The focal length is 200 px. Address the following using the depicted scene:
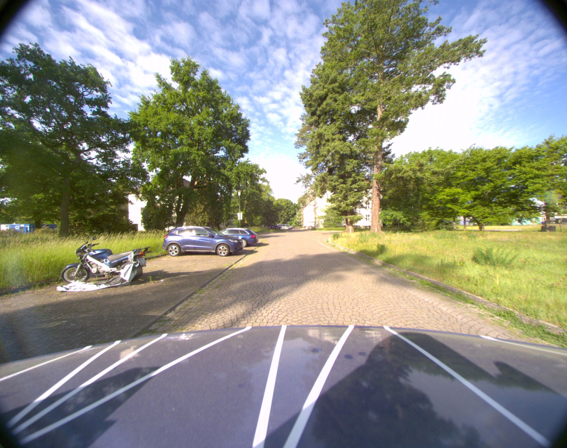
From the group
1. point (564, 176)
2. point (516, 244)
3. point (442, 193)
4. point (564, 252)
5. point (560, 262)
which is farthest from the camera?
point (442, 193)

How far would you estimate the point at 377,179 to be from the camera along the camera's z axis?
1855 cm

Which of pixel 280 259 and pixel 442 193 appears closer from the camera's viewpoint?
pixel 280 259

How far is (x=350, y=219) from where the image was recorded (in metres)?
21.6

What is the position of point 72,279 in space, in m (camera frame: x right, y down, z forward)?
(-5.76, 1.43, 5.40)

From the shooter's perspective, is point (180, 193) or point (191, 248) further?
point (180, 193)

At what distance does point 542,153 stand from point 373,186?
17689 mm

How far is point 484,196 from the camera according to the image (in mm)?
26286

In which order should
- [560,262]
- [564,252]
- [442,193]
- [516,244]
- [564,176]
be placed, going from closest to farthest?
[560,262]
[564,252]
[516,244]
[564,176]
[442,193]

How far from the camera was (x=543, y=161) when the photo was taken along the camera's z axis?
20.1 metres

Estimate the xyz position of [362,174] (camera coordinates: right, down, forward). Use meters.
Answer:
(8.71, -5.72, 22.17)

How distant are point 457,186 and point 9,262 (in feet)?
122

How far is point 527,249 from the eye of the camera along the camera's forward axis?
10059mm

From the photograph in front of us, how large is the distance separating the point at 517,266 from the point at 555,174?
85.4 feet

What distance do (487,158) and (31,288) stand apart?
37366mm

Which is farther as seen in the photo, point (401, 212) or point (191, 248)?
point (401, 212)

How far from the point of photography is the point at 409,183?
1829 cm

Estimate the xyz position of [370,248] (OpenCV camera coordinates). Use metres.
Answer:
(4.90, 1.25, 11.30)

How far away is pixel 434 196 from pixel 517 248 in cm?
1982

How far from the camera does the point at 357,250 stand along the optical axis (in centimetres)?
1160

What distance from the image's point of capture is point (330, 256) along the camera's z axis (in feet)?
34.4

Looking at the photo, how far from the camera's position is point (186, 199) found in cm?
2701

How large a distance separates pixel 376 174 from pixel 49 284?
945 inches
